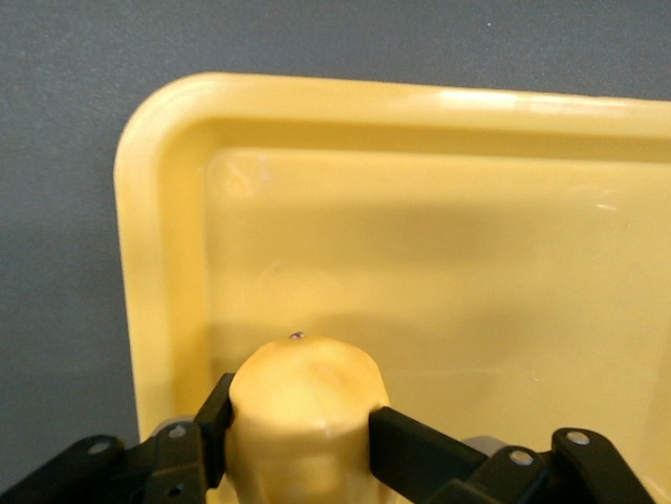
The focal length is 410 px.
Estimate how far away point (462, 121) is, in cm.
15.6
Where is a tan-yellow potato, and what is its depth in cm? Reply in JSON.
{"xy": [305, 411], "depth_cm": 12.5}
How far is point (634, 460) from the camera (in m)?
0.24
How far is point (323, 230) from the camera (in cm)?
18.1
